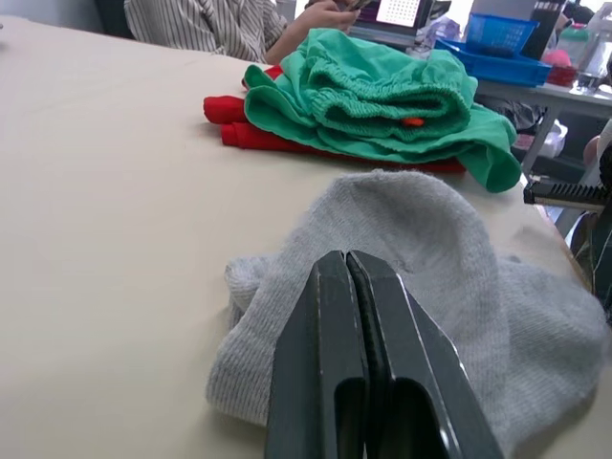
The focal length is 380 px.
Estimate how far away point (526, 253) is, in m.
0.23
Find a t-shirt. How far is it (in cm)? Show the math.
Pixel: (241, 29)
Edge pixels: (131, 31), (282, 31)
Size in pixels = 282 − 131 = 151 px
Real size ≈ 34.5 cm
Depth = focal length × real size / size in pixels = 380 × 34.5 / 151 = 86.8 cm
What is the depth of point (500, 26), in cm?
96.1
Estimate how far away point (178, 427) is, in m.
0.11
